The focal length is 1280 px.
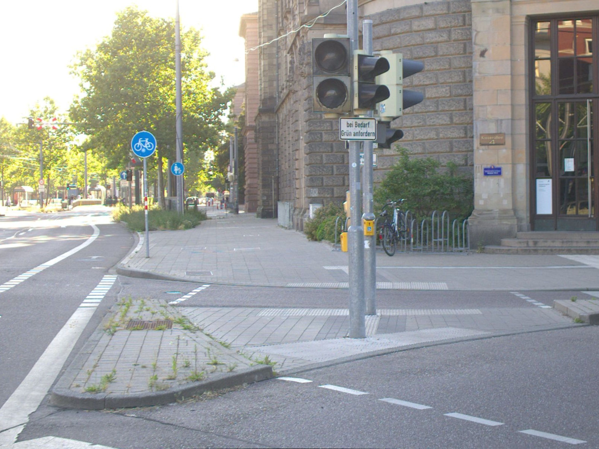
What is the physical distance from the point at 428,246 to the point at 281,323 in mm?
15877

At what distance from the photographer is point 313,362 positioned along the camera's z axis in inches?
454

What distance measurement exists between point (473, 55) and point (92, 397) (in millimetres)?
24221

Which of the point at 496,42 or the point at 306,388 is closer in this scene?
the point at 306,388

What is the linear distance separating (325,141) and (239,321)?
24860 millimetres

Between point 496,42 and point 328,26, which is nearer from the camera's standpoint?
point 496,42

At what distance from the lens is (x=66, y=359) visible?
38.7ft

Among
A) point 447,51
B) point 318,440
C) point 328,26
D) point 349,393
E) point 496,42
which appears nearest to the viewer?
point 318,440

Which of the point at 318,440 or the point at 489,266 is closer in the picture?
the point at 318,440

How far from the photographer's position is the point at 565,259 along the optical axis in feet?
91.1

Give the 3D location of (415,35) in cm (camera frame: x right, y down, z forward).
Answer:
(297, -482, 3300)

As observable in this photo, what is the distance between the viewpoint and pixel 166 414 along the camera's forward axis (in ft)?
28.8

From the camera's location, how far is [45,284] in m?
22.5

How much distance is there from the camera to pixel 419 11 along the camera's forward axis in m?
32.8

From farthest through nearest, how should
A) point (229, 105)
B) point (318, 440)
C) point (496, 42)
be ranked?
1. point (229, 105)
2. point (496, 42)
3. point (318, 440)

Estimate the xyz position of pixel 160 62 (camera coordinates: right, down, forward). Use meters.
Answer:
(-7.74, -8.96, 71.38)

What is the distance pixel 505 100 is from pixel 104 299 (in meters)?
14.2

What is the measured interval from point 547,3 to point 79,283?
13485mm

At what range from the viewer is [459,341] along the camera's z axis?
12995 mm

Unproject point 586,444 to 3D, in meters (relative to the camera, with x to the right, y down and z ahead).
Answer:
(1.80, 1.37, 8.07)

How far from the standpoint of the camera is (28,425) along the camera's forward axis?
848 cm

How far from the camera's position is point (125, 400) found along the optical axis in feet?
29.4

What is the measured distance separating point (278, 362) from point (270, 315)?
456cm
